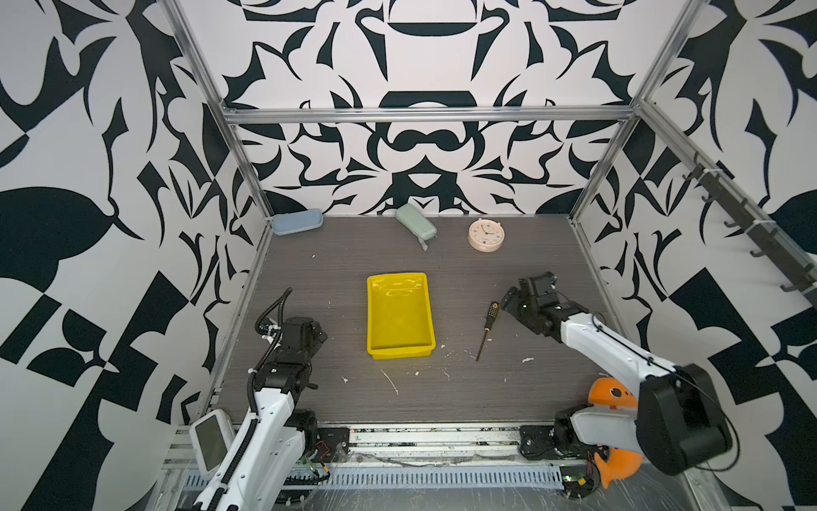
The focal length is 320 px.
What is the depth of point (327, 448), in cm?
74.2
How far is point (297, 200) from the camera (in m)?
1.224
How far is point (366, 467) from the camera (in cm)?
72.5
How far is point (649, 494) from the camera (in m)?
0.691
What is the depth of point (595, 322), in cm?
58.2
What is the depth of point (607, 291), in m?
1.083
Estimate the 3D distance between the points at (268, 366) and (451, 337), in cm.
50.9
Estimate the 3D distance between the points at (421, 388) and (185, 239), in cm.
72.0
